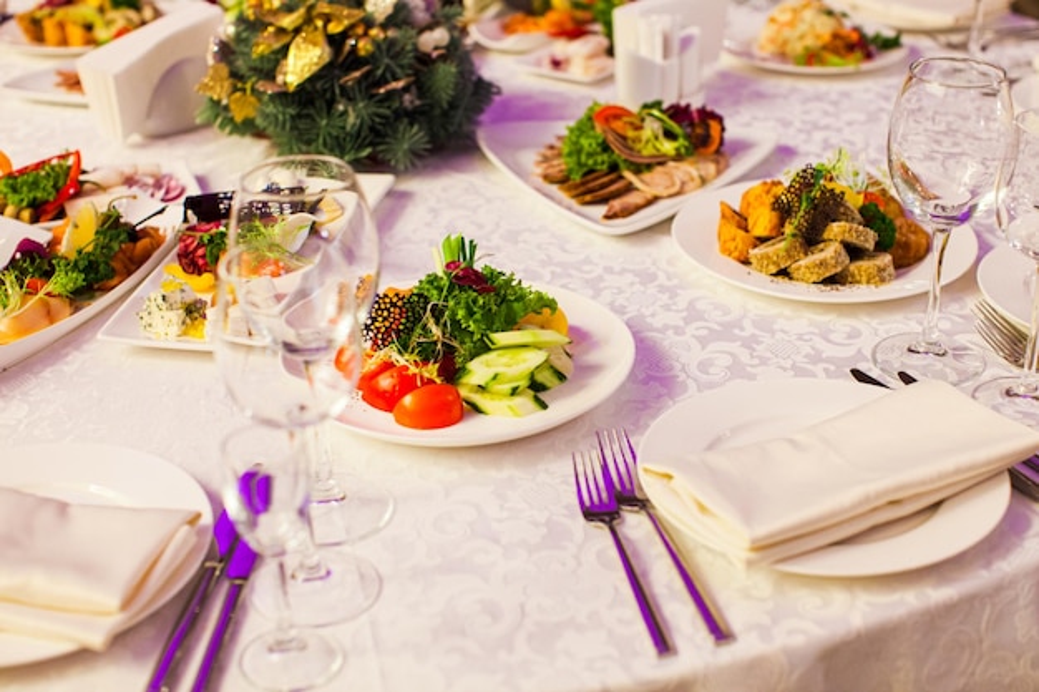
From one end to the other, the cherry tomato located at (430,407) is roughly 3.8 centimetres.
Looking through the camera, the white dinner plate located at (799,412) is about 102.5 centimetres away.
